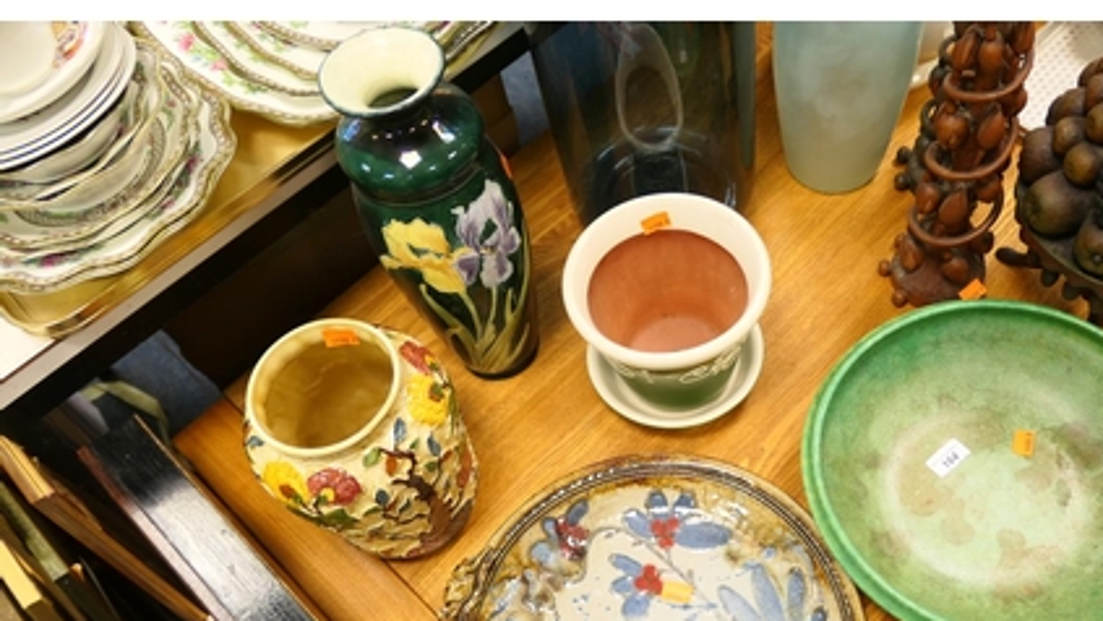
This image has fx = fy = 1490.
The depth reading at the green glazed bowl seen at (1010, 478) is 1179 mm.
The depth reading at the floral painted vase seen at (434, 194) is 1042 mm.
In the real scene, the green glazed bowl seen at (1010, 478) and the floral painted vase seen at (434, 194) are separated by 500 mm, point to point.
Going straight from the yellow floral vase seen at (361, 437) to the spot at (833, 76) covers 498 mm.
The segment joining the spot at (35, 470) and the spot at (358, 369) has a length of 291 mm.
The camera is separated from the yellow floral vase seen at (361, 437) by 1026 mm.
